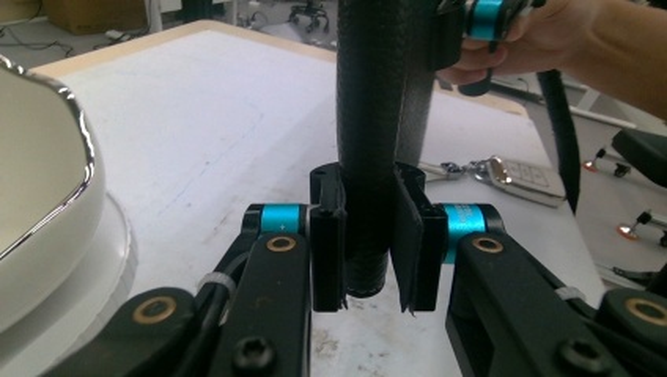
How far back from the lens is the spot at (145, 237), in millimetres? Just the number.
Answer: 204
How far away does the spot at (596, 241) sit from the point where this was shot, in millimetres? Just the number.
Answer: 1508
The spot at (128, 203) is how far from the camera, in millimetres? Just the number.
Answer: 222
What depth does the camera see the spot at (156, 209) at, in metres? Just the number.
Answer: 0.223
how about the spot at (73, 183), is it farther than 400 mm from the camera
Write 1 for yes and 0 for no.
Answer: 0
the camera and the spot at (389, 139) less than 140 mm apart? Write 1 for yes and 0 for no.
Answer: 1
